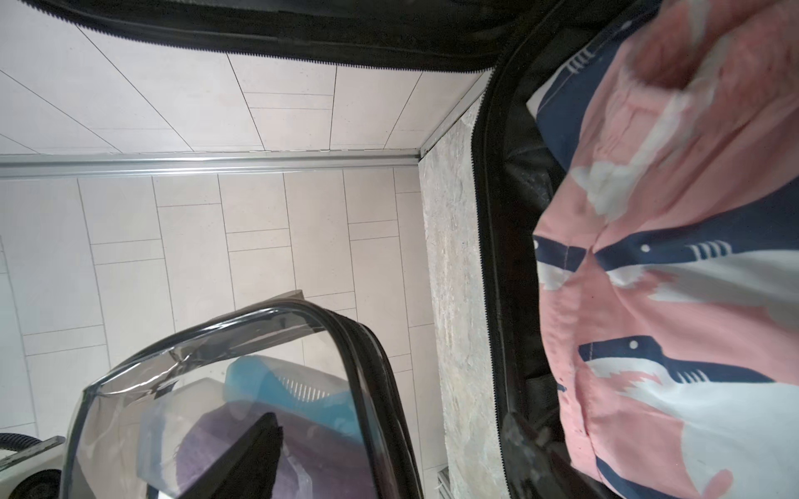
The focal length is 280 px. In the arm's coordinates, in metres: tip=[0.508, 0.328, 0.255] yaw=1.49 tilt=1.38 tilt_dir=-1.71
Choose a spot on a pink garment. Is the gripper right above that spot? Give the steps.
Pink garment: at (670, 331)
Spot straight below the gripper: (703, 364)
Error right in the image ≈ -0.013 m
Error up in the image ≈ 0.008 m
Image right, in the arm's axes = (cos(yaw), sin(yaw)) = (cos(1.49), sin(1.49)) = (0.081, 0.997)
Image up, in the arm's axes = (-sin(yaw), cos(yaw)) = (-0.997, 0.081)
Move = error right × image right + error up × image up = -0.013 × (0.081, 0.997) + 0.008 × (-0.997, 0.081) = (-0.009, -0.012) m
New position = tip + move = (0.508, 0.328) + (-0.009, -0.012) = (0.499, 0.316) m
Length of the move = √((-0.009)² + (-0.012)²) = 0.015 m
Lined up (within 0.02 m)? 0.015 < 0.02, so yes
